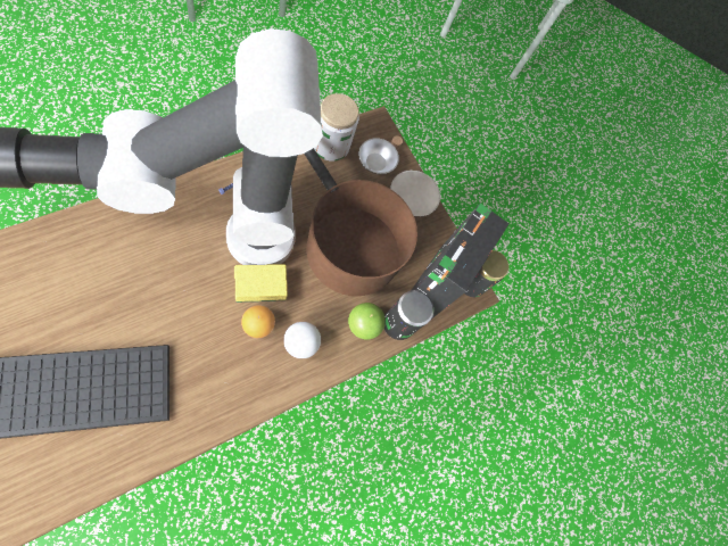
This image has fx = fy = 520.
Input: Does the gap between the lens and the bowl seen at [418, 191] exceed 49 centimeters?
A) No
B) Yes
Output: B) Yes
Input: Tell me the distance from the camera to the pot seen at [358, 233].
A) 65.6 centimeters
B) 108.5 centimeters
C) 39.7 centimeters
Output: B) 108.5 centimeters
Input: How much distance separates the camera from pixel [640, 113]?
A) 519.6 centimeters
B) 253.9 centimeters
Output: B) 253.9 centimeters
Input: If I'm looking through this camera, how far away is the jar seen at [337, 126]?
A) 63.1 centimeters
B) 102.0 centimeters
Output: B) 102.0 centimeters
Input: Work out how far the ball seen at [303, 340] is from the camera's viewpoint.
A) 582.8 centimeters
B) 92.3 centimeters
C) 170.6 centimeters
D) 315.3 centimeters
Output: B) 92.3 centimeters
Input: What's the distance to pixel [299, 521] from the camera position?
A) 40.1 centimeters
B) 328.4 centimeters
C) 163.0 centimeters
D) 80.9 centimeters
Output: C) 163.0 centimeters
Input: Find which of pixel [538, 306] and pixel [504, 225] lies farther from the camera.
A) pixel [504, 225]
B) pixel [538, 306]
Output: B) pixel [538, 306]
